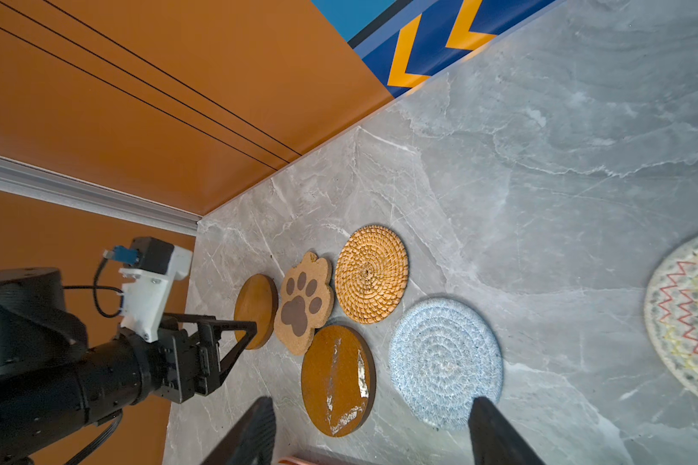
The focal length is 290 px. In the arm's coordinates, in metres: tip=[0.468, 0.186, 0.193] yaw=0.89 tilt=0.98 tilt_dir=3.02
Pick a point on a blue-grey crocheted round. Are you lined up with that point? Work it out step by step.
Blue-grey crocheted round: pixel (444, 350)
Where the gripper would land if lowered straight down: (511, 371)
Error right in the picture ≈ -0.053 m
Error up in the picture ≈ 0.015 m
Picture right, in the arm's axes = (cos(yaw), sin(yaw)) = (cos(0.89), sin(0.89)) = (0.629, 0.777)
Picture up, in the arm's axes = (-sin(yaw), cos(yaw)) = (-0.777, 0.629)
Move = error right × picture right + error up × picture up = -0.053 × (0.629, 0.777) + 0.015 × (-0.777, 0.629) = (-0.045, -0.032) m
Goal = tip + move = (0.468, 0.186) + (-0.045, -0.032) = (0.423, 0.154) m
Distance to move = √((-0.045)² + (-0.032)²) = 0.055 m
Lined up (within 0.02 m)? 0.055 ≥ 0.02, so no
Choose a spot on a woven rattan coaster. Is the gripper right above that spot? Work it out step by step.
Woven rattan coaster: pixel (373, 261)
Where the gripper would land if lowered straight down: (511, 371)
Error right in the picture ≈ -0.134 m
Error up in the picture ≈ 0.106 m
Picture right, in the arm's axes = (cos(yaw), sin(yaw)) = (cos(0.89), sin(0.89)) = (0.629, 0.777)
Picture up, in the arm's axes = (-sin(yaw), cos(yaw)) = (-0.777, 0.629)
Move = error right × picture right + error up × picture up = -0.134 × (0.629, 0.777) + 0.106 × (-0.777, 0.629) = (-0.167, -0.037) m
Goal = tip + move = (0.468, 0.186) + (-0.167, -0.037) = (0.301, 0.149) m
Distance to move = √((-0.167)² + (-0.037)²) = 0.171 m
Lined up (within 0.02 m)? 0.171 ≥ 0.02, so no
